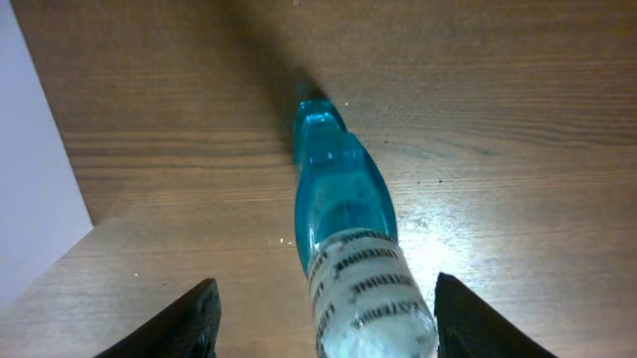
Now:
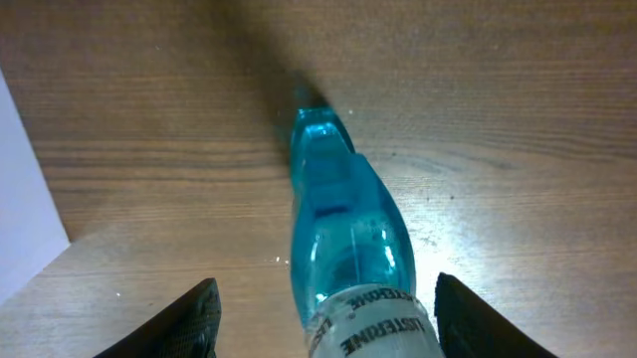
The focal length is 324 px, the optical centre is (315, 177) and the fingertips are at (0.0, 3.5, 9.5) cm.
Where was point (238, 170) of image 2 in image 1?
[245, 158]
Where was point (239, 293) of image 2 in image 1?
[245, 273]
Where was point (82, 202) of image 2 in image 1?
[104, 188]
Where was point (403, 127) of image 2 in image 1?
[394, 117]
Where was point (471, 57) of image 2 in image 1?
[454, 52]
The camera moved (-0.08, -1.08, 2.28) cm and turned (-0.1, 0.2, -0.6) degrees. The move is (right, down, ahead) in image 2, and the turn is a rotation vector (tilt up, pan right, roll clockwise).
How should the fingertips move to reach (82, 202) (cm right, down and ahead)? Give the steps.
Match in image 1: (104, 188)
Lens distortion: small
Corrected for the turn = (104, 188) rotated by (0.1, -0.2, 0.6) degrees = (102, 185)
Shift in x = 102 − 82 = 20 px
Pixels from centre = 102 − 315 = -213 px
Depth = (focal length × move right − pixels from centre × move ahead) ÷ shift = (324 × (-0.08) − (-213) × 2.28) ÷ 20 = (-25.92 − (-485.64)) ÷ 20 = 459.72 ÷ 20 = 23.0 cm
Right of the camera ≈ -16.8 cm
Down from the camera ≈ 1.8 cm
Offset = (right, down, depth) − fingertips = (-16.8, 1.8, 23.0) − (0.0, 3.5, 9.5) = (-16.8, -1.7, 13.5) cm
Is that point where the fingertips would close? no
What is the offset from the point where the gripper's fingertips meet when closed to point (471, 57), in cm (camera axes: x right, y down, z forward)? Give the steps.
Match in image 1: (454, 52)
Lens distortion: small
Corrected for the turn = (454, 52) rotated by (0.1, -0.2, 0.6) degrees = (454, 53)
Shift in x = 454 − 471 = -17 px
Pixels from centre = 454 − 315 = 139 px
Depth = (focal length × move right − pixels from centre × move ahead) ÷ shift = (324 × (-0.08) − 139 × 2.28) ÷ (-17) = (-25.92 − 316.92) ÷ (-17) = -342.84 ÷ (-17) = 20.2 cm
Right of the camera = (x − centre x) × depth ÷ focal length = (471 − 315) × 20.2 ÷ 324 = 9.7 cm
Down from the camera = (y − centre y) × depth ÷ focal length = (57 − 177) × 20.2 ÷ 324 = -7.5 cm
Offset = (right, down, depth) − fingertips = (9.7, -7.5, 20.2) − (0.0, 3.5, 9.5) = (9.7, -11.0, 10.7) cm
Is that point where the fingertips would close? no
